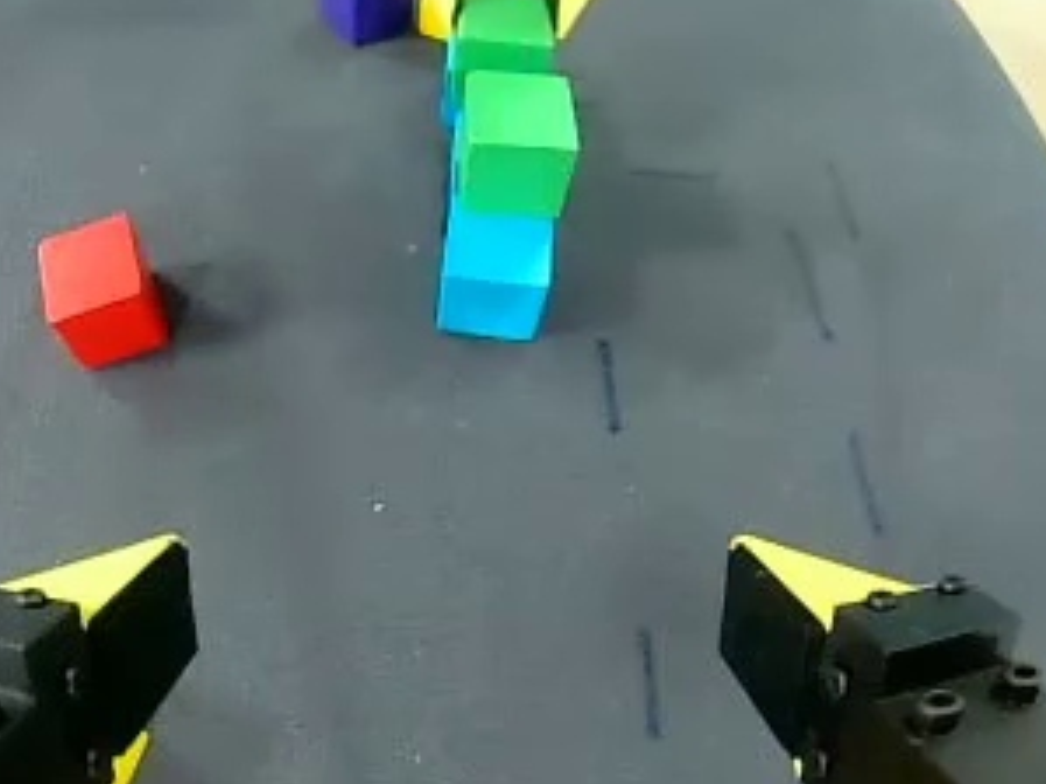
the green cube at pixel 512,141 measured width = 3.1 centimeters
